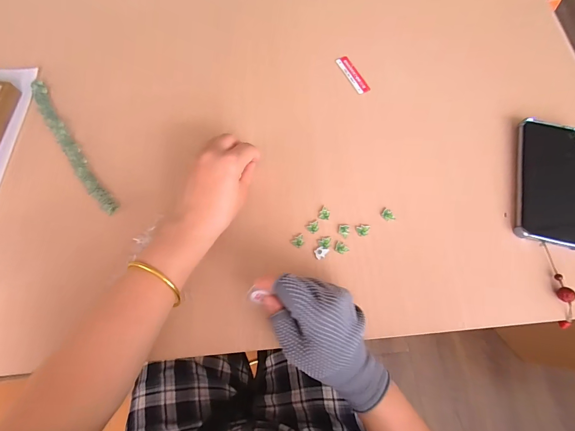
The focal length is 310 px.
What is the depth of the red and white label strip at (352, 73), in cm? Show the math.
Opposite edges: (339, 57), (365, 93)
True size ≈ 6.5 cm
Size in pixels = √((365 − 339)² + (93 − 57)²) = 44 px
Depth = focal length × true size ÷ size in pixels = 310 × 6.5 ÷ 44 = 45.8 cm
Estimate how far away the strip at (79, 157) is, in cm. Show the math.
Opposite edges: (32, 83), (112, 214)
True size ≈ 20.2 cm
Size in pixels = √((112 − 32)² + (214 − 83)²) = 153 px
Depth = focal length × true size ÷ size in pixels = 310 × 20.2 ÷ 153 = 40.9 cm
